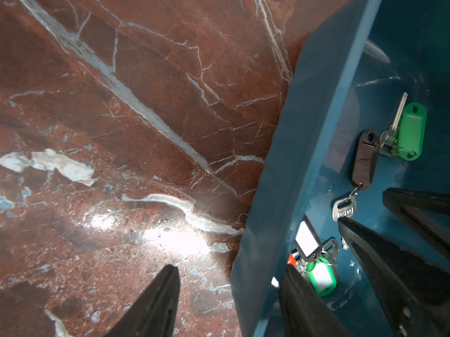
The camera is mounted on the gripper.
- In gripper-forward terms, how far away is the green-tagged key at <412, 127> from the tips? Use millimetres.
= 101
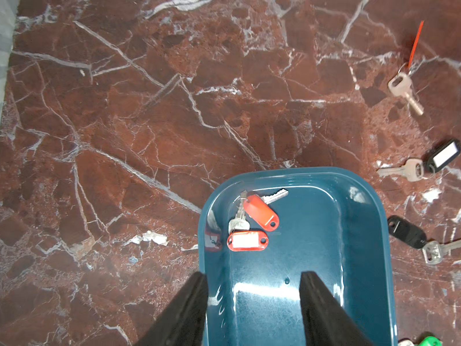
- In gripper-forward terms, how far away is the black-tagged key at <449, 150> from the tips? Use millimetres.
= 150
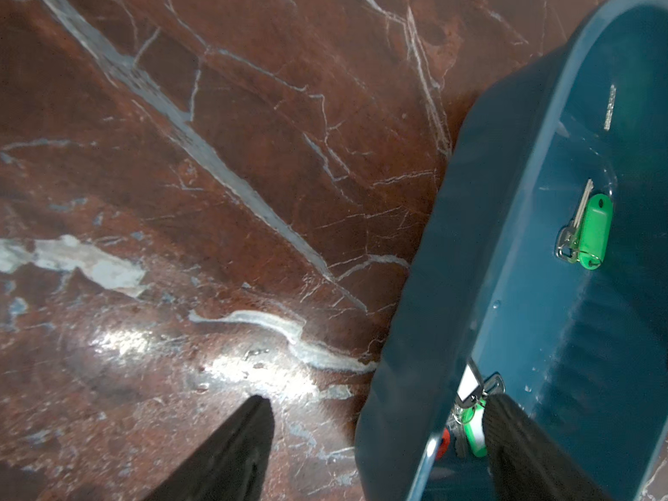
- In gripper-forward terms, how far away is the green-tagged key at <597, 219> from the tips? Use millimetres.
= 119
